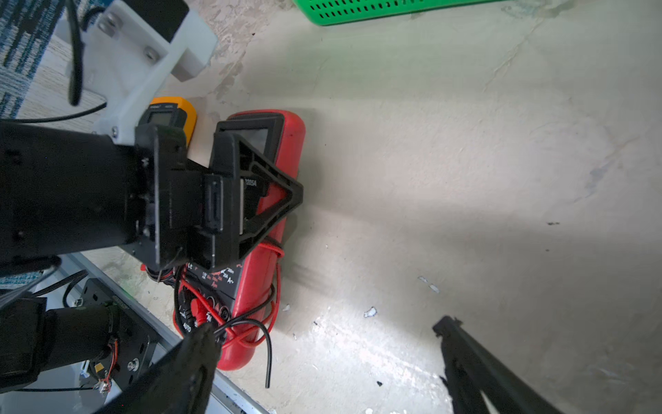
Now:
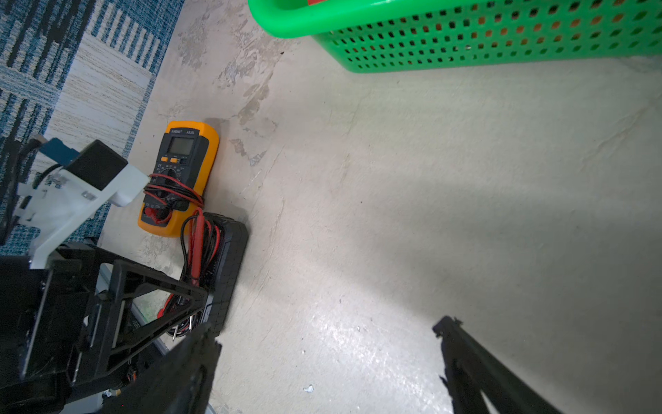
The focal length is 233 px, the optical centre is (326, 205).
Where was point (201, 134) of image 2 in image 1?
[179, 106]
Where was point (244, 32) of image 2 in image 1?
[218, 20]
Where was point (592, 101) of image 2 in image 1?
[489, 41]
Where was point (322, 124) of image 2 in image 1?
[290, 87]
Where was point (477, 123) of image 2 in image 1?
[412, 68]
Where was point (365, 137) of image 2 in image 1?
[327, 92]
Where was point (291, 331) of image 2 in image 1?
hidden
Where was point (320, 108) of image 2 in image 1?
[288, 75]
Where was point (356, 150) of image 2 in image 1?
[319, 104]
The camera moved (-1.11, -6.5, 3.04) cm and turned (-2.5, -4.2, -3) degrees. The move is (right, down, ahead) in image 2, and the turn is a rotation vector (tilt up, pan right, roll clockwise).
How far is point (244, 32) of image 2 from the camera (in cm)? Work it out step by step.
In image 1: (218, 20)
Lens distortion: small, but non-square pixels can throw off triangulation
Estimated depth ≈ 34.7 cm
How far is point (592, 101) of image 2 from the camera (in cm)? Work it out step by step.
In image 1: (489, 41)
Lens distortion: small, but non-square pixels can throw off triangulation
Estimated depth ≈ 14.3 cm
